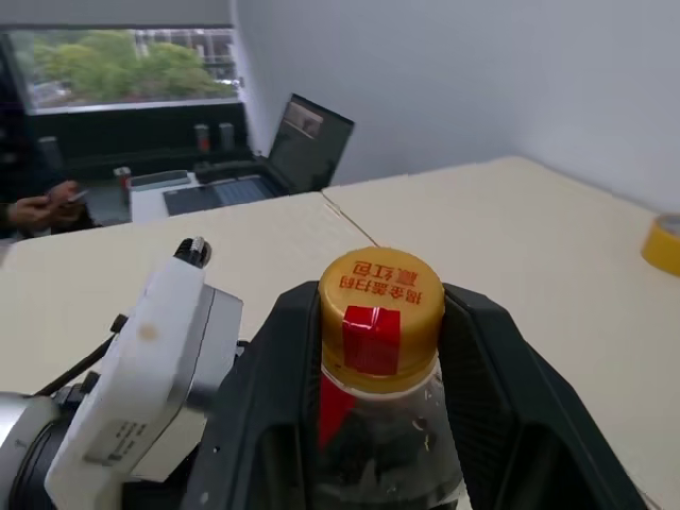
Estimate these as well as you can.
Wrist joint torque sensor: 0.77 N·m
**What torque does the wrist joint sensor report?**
0.77 N·m

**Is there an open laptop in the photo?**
Yes, an open laptop is visible in the background.

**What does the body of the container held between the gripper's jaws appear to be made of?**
Clear plastic or glass

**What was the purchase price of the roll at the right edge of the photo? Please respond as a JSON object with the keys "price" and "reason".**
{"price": null, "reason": "The purchase price cannot be determined from the photo."}

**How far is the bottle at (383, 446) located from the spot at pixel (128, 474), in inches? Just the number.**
2.7

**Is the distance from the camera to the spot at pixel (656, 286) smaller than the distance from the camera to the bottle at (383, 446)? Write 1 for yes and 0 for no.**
0

